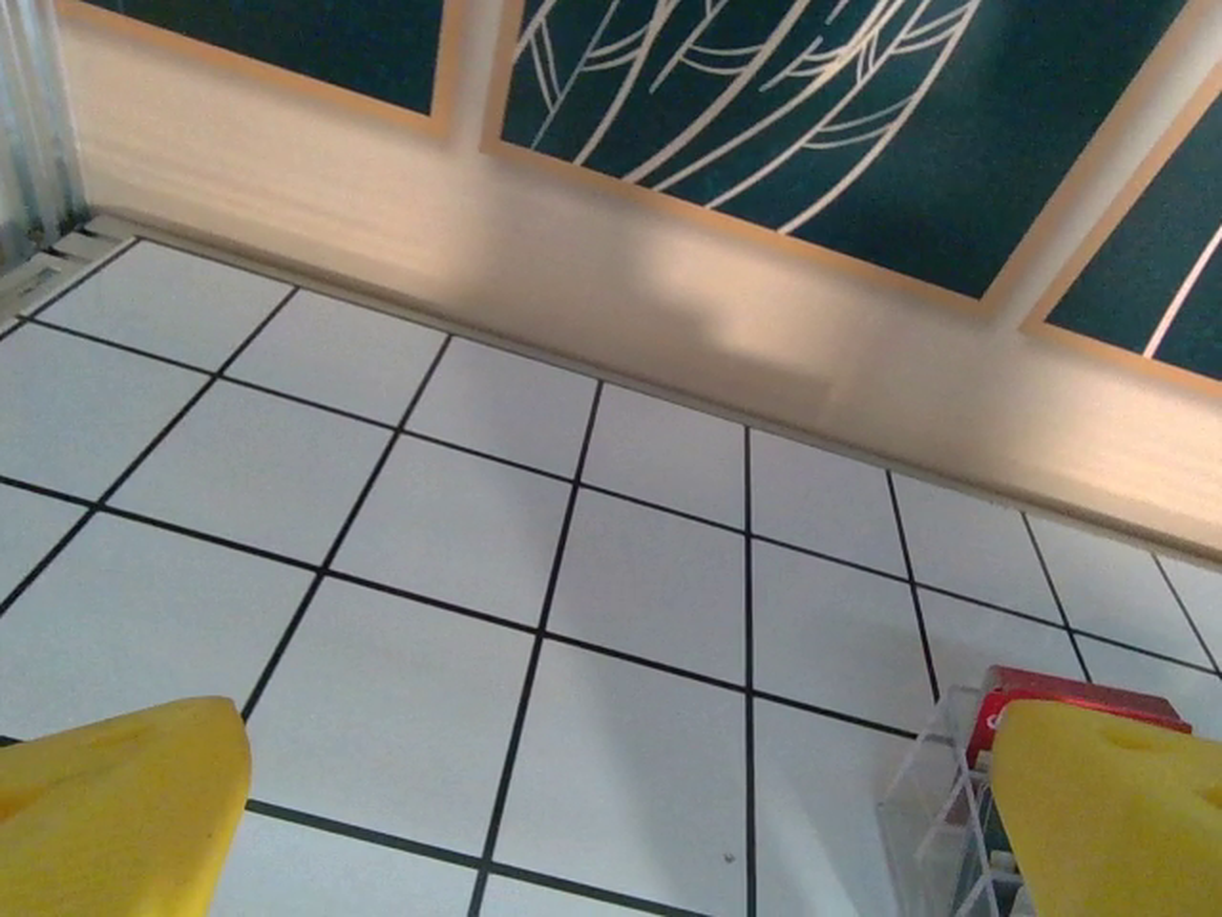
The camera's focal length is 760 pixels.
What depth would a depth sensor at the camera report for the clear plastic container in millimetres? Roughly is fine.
305 mm from the camera.

